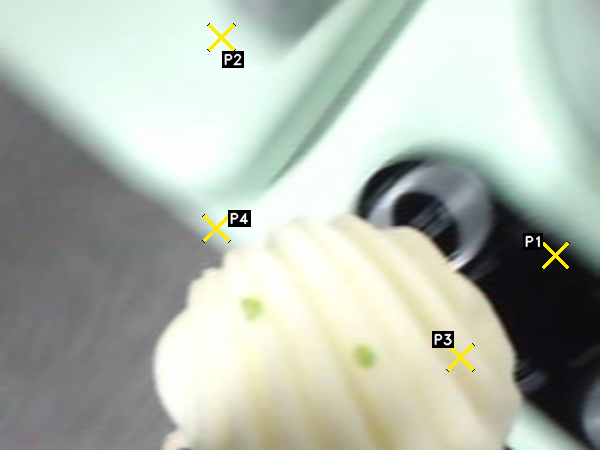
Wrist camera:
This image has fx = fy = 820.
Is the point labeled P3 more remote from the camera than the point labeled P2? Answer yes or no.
No.
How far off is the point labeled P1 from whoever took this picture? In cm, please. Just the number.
25.2
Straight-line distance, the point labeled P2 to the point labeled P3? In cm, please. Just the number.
15.9
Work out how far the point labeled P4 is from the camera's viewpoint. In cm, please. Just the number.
27.4
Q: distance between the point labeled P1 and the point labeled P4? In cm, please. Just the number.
11.0
